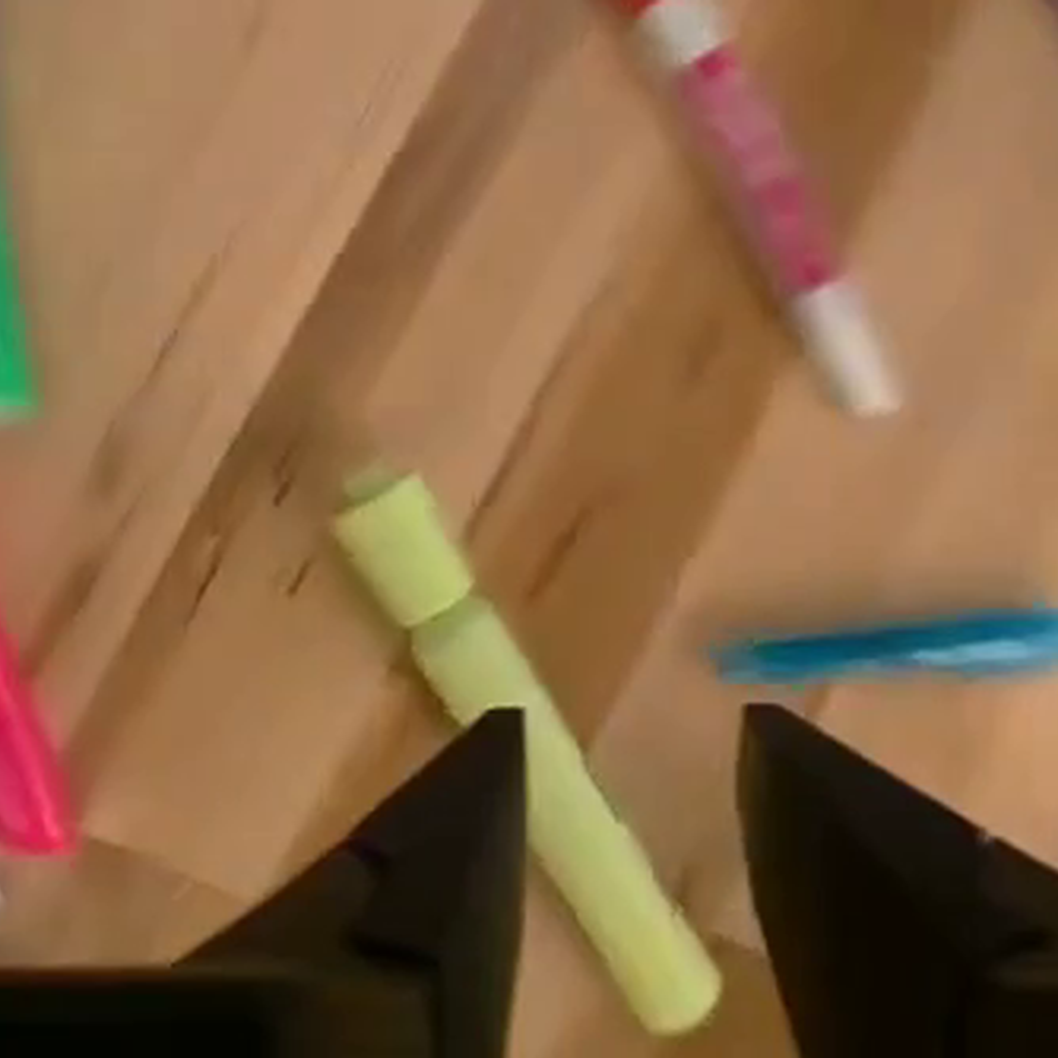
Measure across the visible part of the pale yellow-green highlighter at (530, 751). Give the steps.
Actual size ≈ 12.5 cm
Edges: (359, 476), (699, 1021)
Size in the image = √((699 - 359)² + (1021 - 476)²) = 642 px
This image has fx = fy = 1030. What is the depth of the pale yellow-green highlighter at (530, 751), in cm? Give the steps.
Distance = focal length · actual size / size in the image = 1030 · 12.5 / 642 = 20.1 cm
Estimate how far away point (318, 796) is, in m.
0.18
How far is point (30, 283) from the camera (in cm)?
16.4
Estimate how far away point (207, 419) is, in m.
0.17
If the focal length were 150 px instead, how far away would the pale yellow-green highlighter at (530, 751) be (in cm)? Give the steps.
Distance = focal length · actual size / size in the image = 150 · 12.5 / 642 = 2.9 cm
